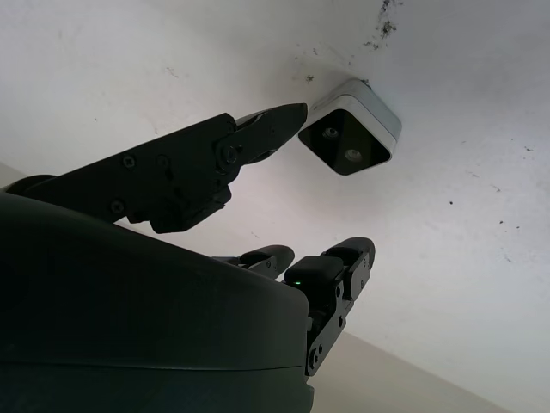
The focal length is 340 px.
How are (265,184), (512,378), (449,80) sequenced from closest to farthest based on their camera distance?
1. (449,80)
2. (265,184)
3. (512,378)

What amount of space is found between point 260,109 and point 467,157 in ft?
0.417

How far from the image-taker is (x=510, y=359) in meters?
0.420

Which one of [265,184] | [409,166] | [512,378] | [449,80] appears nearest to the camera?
[449,80]

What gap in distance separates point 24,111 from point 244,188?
31.2 centimetres

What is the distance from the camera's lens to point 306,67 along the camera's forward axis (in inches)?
7.11

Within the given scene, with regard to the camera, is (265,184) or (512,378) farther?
(512,378)

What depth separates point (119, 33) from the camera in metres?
0.221

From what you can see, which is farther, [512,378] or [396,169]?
[512,378]

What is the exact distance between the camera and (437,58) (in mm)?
147

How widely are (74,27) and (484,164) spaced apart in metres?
0.284

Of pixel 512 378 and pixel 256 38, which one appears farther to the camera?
pixel 512 378

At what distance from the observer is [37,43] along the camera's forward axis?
0.277 meters

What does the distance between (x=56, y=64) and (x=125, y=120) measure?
0.229 ft

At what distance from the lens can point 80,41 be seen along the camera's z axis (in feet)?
0.812

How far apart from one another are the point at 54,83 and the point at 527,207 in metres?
0.398

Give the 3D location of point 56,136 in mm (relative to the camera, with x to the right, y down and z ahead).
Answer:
(-293, -92, 433)

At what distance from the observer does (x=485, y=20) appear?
128 millimetres

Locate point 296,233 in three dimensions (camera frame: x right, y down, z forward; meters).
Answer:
(0.015, 0.028, 0.360)

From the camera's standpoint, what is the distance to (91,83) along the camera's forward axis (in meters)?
0.287

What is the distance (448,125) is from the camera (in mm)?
172

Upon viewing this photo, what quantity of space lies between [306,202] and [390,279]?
0.140 m

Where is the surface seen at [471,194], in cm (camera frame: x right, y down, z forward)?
(11.6, -0.8, 20.6)
